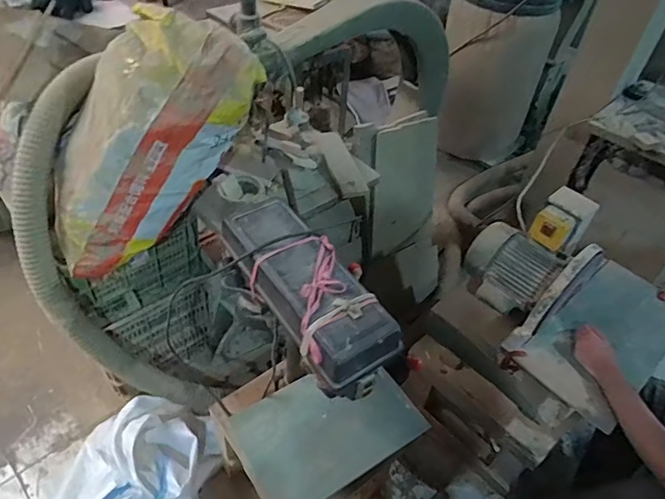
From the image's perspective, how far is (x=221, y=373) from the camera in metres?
1.73

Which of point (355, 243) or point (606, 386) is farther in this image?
point (355, 243)

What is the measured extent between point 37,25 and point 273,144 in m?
0.62

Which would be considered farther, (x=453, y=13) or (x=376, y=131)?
(x=453, y=13)

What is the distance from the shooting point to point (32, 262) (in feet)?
3.80

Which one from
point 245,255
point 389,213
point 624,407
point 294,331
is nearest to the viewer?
point 294,331

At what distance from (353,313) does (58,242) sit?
32.84 inches

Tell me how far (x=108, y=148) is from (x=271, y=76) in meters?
0.41

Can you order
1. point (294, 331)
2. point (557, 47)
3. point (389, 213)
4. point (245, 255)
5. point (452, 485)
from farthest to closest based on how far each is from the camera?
point (557, 47)
point (389, 213)
point (452, 485)
point (245, 255)
point (294, 331)

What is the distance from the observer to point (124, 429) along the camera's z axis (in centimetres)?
130.4

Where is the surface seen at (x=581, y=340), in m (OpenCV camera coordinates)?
(0.560, 0.205, 1.102)

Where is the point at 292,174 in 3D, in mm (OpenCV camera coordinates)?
(-111, -205, 1343)

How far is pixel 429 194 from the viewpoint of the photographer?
5.770 feet

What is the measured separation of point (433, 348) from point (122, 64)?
1.09 metres

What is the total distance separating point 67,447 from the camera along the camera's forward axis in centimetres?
153.4

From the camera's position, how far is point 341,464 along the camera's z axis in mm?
938

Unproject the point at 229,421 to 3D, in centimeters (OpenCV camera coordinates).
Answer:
(-21.2, 35.5, 101.3)

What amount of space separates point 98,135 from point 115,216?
184 mm

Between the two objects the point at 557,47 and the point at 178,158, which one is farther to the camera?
the point at 557,47

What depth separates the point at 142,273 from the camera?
1.45 metres

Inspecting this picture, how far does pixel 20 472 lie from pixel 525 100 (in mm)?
2594

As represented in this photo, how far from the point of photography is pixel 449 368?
1405 mm

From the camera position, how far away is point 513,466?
1.47 metres
